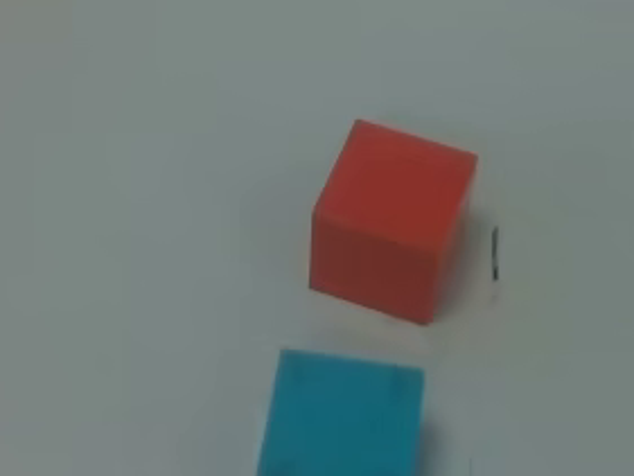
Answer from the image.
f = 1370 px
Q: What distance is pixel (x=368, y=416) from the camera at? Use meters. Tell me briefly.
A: The distance between the lens and pixel (x=368, y=416) is 0.364m.
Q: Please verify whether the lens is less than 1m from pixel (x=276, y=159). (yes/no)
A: Yes
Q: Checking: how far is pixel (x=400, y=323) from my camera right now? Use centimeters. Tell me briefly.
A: The camera sees pixel (x=400, y=323) at a depth of 42.7cm.
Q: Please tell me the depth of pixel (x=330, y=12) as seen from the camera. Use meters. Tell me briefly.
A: Seen from the camera, pixel (x=330, y=12) lies at a depth of 0.514m.
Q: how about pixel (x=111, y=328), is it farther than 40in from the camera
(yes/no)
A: No
